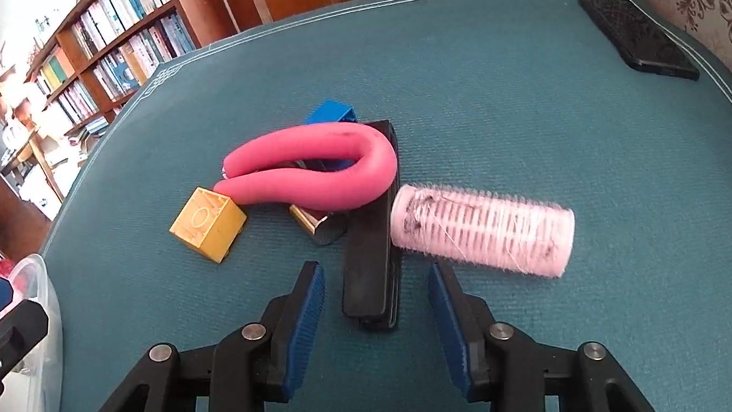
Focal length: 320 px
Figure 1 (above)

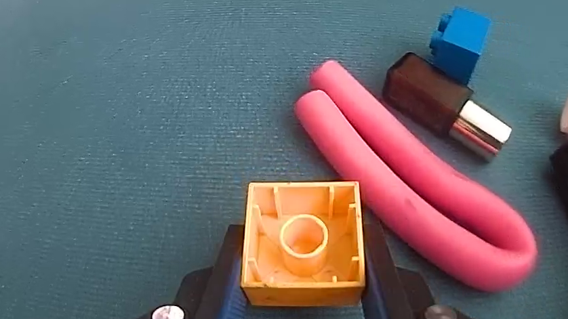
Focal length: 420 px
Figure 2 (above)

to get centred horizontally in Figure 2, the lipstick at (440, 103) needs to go left.
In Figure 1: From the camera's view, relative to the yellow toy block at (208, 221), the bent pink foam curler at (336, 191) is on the right.
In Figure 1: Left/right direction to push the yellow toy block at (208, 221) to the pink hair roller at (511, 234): right.
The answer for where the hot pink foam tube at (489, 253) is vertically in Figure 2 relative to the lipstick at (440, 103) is down.
